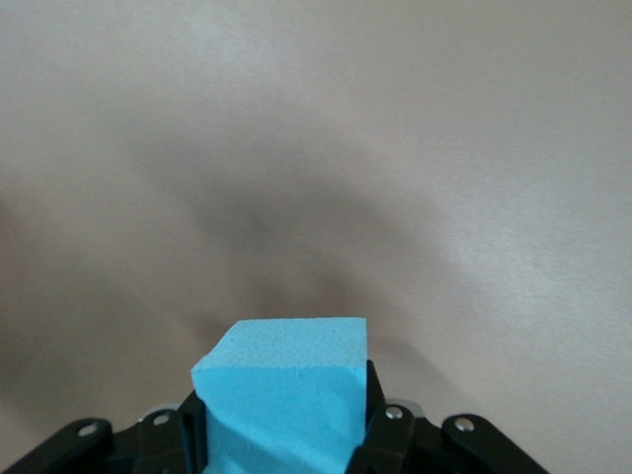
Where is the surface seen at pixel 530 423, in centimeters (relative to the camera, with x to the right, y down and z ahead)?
(11.0, 9.6, 19.6)

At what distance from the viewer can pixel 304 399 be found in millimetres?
112

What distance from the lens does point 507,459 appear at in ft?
0.300

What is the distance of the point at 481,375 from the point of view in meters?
0.200

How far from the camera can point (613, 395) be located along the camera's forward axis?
188 mm

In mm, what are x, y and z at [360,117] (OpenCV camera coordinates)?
(23, -66, 207)

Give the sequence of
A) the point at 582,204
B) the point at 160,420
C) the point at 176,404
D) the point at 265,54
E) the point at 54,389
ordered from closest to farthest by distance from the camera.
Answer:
the point at 160,420, the point at 582,204, the point at 265,54, the point at 176,404, the point at 54,389

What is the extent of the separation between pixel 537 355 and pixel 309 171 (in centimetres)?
15.4

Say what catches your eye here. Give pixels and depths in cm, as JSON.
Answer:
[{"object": "blue block", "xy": [281, 395], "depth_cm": 11.2}]

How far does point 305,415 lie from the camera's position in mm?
112

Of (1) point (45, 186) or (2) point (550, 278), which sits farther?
(1) point (45, 186)

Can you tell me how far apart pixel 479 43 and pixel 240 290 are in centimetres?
18.6

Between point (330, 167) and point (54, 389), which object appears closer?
point (330, 167)

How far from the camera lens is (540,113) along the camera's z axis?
0.189 metres

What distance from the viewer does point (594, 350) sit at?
0.618 ft

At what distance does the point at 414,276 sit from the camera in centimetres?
20.5

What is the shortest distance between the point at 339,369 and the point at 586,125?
0.173 m

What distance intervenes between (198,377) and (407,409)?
64 mm
